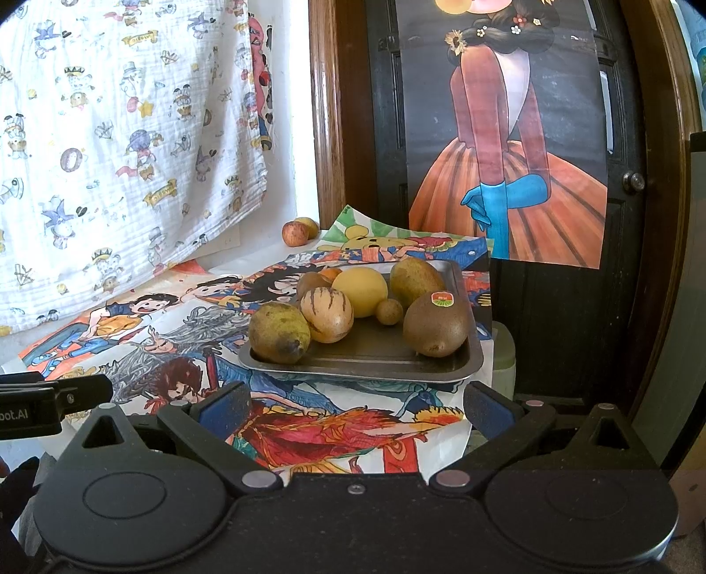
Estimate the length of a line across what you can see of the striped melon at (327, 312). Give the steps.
Actual span ≈ 5.3 cm
Edge pixels: (317, 287), (339, 340)
Apparent span = √((339 - 317)² + (340 - 287)²) = 57 px
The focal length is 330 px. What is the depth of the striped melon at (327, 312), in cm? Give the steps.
Distance = focal length × actual span / apparent span = 330 × 5.3 / 57 = 30.7 cm
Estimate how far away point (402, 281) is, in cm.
35.0
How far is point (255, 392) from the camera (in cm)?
24.2
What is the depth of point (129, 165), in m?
0.377
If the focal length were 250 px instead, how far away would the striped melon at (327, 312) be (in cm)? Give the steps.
Distance = focal length × actual span / apparent span = 250 × 5.3 / 57 = 23.2 cm
